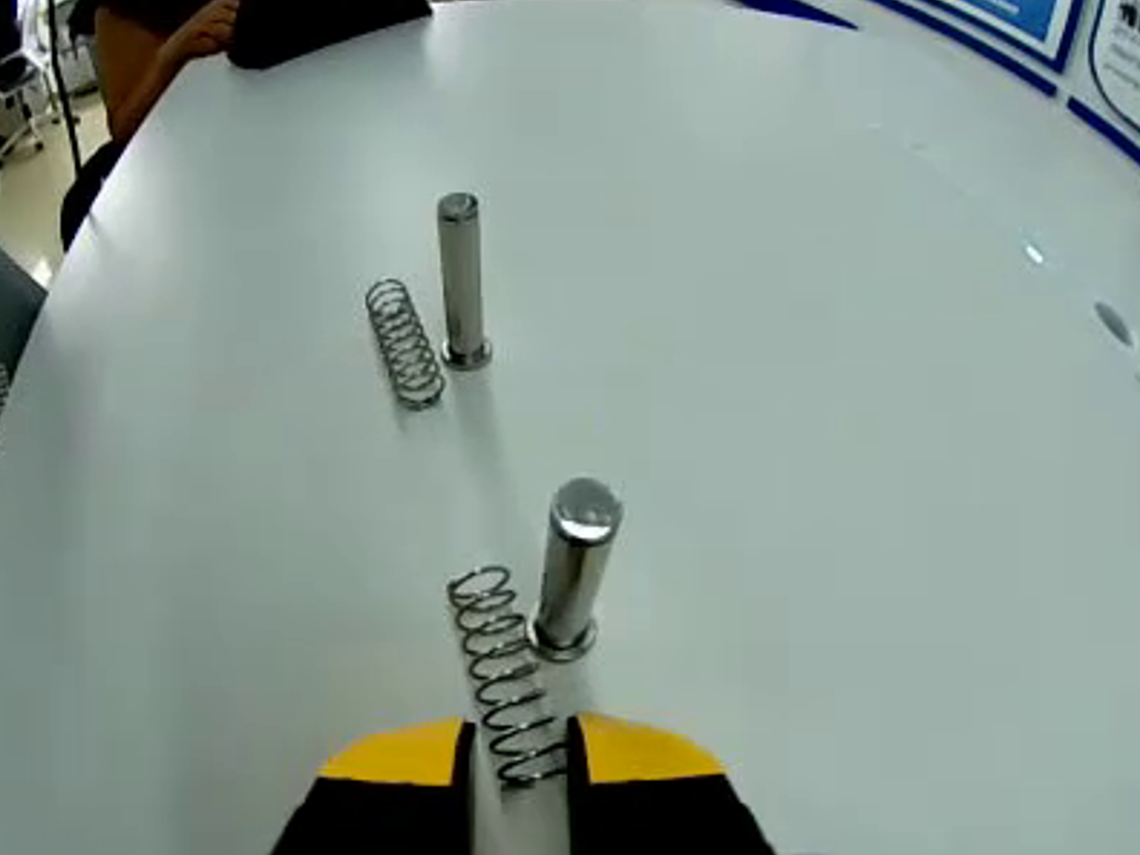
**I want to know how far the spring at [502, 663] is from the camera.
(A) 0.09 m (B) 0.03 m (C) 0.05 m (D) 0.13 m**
D

